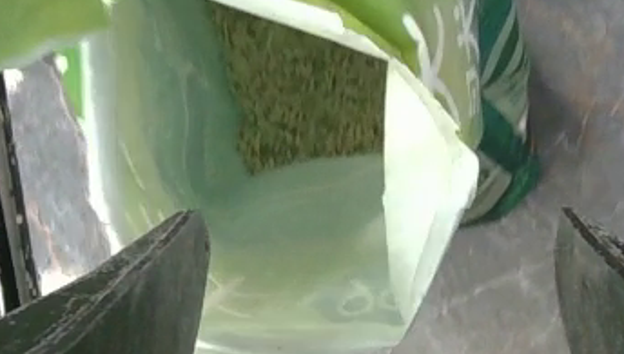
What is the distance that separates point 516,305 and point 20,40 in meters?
0.248

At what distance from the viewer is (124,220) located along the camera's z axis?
19.2 cm

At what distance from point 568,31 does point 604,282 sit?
0.250 metres

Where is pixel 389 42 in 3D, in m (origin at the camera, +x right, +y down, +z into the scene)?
(0.016, -0.028, 0.161)

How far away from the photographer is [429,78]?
163 millimetres

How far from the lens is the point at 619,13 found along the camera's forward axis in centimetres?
33.1

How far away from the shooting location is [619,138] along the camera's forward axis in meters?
0.325

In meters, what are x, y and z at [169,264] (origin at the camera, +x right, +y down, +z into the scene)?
(-0.022, 0.014, 0.130)

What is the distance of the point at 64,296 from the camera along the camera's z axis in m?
0.107

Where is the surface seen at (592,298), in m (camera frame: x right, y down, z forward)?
(0.045, 0.019, 0.122)

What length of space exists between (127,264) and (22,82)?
1.216 ft

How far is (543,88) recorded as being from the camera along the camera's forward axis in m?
0.341

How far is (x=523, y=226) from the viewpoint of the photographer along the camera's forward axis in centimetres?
33.6

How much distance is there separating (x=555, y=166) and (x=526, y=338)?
75mm

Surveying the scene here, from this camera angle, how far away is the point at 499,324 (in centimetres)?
33.5

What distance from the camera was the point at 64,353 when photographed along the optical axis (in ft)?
0.295
